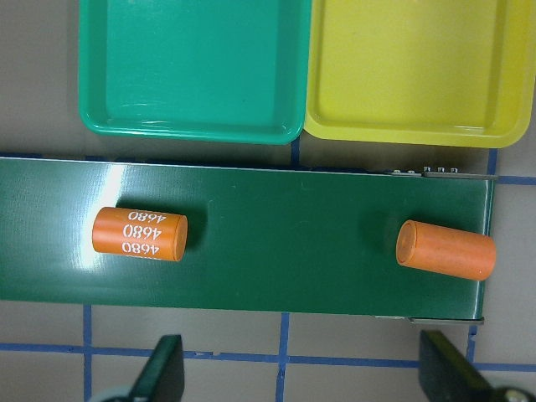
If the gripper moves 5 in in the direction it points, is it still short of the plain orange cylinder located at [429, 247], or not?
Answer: Yes
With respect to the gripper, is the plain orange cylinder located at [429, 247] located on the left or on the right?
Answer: Right
